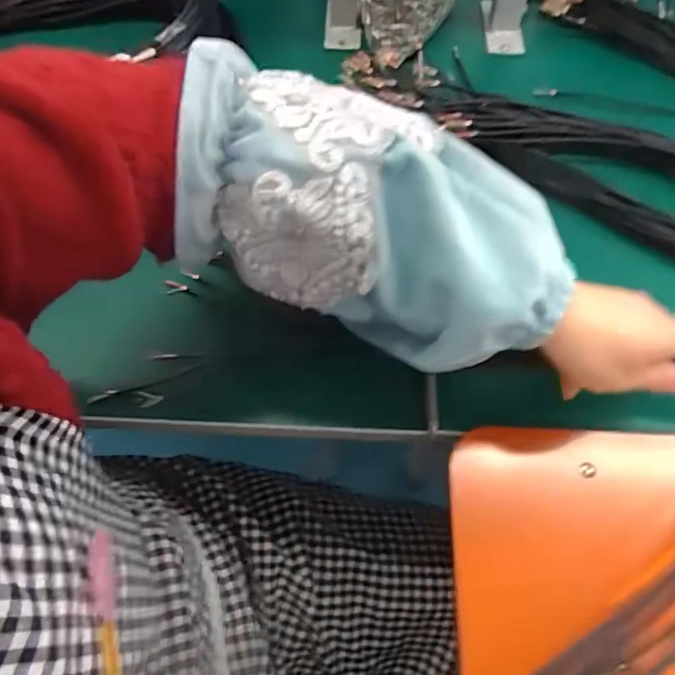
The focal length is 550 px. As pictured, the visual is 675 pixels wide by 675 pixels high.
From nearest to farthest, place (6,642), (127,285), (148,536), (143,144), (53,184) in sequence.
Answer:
(6,642), (53,184), (143,144), (148,536), (127,285)

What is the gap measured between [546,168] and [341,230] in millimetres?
284

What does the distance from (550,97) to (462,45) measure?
0.387 ft

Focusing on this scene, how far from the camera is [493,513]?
0.942 m

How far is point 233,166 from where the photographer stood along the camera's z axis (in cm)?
27.6

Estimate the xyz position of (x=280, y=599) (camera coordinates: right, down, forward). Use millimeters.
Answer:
(-46, 213, 476)

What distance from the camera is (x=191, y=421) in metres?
0.391

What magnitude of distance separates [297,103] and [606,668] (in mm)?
315

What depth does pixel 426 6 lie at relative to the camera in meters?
0.529

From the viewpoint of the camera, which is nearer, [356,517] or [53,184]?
[53,184]

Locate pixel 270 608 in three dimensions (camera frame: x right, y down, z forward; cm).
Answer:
(-5.2, 21.3, 46.3)

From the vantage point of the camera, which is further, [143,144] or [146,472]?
[146,472]

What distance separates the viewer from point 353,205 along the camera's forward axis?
0.887ft

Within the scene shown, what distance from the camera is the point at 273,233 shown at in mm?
287

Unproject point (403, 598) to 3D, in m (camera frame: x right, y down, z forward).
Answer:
(0.059, 0.225, 0.502)

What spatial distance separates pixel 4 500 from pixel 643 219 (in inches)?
18.13

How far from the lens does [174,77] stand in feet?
0.890

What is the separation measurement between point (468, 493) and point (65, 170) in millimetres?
883

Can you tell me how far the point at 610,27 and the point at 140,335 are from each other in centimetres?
57.4

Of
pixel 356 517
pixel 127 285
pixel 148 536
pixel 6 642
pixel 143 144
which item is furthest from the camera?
pixel 356 517

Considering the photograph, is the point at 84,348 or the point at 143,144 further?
the point at 84,348

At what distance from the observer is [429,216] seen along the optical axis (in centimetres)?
27.5

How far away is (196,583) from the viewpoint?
400mm
